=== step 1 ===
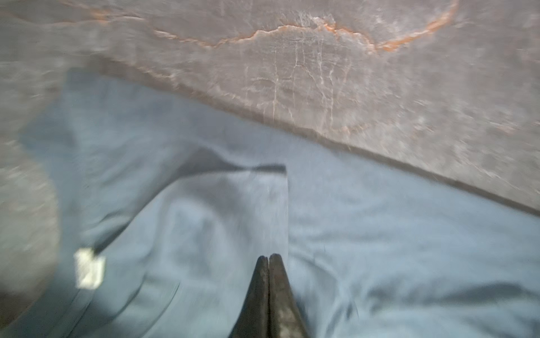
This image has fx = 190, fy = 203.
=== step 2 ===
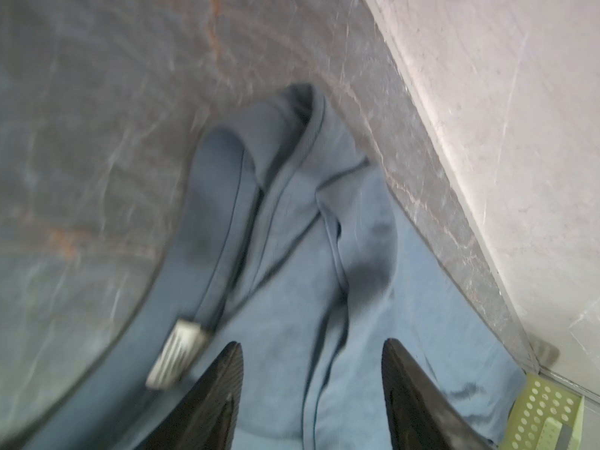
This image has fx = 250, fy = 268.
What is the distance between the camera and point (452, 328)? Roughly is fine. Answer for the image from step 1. That's 19 centimetres.
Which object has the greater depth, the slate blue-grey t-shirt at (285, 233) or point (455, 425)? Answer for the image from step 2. The slate blue-grey t-shirt at (285, 233) is further.
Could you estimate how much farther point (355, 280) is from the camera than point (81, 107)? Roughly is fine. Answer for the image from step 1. Roughly 3 centimetres.
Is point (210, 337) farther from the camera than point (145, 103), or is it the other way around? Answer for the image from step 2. My answer is point (210, 337).
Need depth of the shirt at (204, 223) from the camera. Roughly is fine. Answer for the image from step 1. It's 15 centimetres away.
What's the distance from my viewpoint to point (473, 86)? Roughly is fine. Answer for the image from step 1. I'd say 16 centimetres.
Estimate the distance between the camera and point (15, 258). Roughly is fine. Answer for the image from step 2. I'd say 9 centimetres.
